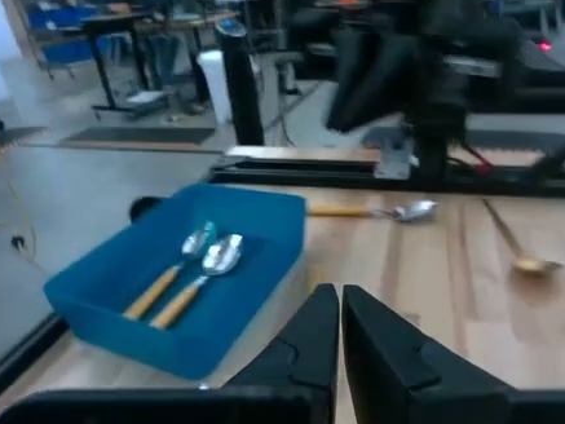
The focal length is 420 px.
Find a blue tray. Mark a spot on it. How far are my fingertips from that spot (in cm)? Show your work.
Where the fingertips would meet: at (339, 302), depth ≈ 11.0 cm
Blue tray: at (95, 288), depth ≈ 45.7 cm
Forward = object depth − fingertip depth = 45.7 − 11.0 = 34.7 cm
Right of the fingertips ≈ -23.6 cm
Down from the fingertips ≈ 4.7 cm
Distance = √(forward² + right² + down²) = √(34.7² + (-23.6)² + 4.7²) = 42.2 cm
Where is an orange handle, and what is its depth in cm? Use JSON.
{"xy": [140, 307], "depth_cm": 45.5}
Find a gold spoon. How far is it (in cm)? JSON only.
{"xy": [532, 265], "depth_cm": 45.6}
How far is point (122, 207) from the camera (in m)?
2.648
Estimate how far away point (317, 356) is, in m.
0.067
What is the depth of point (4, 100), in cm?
497.5
